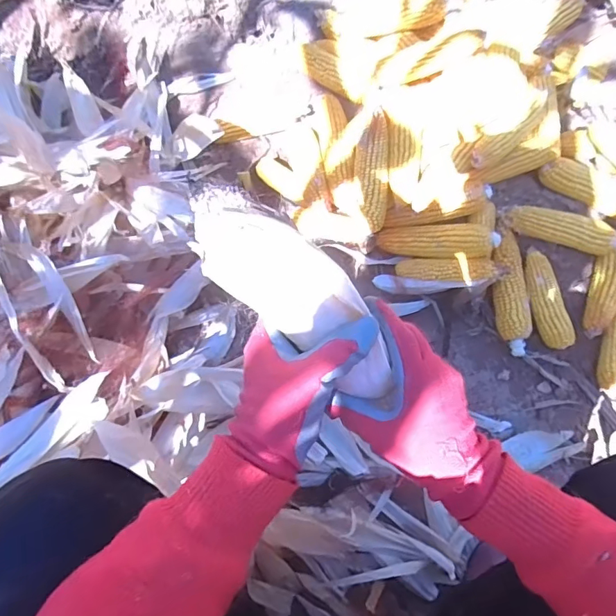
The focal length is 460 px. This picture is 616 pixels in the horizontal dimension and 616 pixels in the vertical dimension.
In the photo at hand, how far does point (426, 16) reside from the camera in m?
0.82

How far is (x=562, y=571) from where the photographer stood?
29.6cm

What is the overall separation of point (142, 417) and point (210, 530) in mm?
366

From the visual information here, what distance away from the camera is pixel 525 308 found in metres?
0.76

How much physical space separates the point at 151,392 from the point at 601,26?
1.19 m

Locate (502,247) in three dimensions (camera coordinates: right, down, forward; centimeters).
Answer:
(32.6, -10.0, 76.6)

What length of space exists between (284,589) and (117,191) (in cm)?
66.2

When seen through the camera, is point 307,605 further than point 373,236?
No

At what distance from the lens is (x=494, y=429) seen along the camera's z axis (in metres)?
0.75

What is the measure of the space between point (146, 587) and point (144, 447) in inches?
13.44

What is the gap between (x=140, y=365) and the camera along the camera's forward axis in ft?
2.13

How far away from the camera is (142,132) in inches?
30.30

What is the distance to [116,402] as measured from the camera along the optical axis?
23.26 inches

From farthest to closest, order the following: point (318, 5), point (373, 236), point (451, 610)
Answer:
point (318, 5)
point (373, 236)
point (451, 610)

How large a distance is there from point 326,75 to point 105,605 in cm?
80.9

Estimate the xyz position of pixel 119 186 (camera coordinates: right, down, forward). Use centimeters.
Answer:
(-32.2, -20.7, 78.3)

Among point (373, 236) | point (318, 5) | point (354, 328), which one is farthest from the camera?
point (318, 5)

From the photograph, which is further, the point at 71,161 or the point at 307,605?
the point at 71,161

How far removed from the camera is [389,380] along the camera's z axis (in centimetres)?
32.7

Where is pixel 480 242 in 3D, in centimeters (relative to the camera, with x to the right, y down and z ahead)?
(27.4, -10.4, 72.6)

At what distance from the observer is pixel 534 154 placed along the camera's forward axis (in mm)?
729

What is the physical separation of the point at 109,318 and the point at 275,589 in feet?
1.45
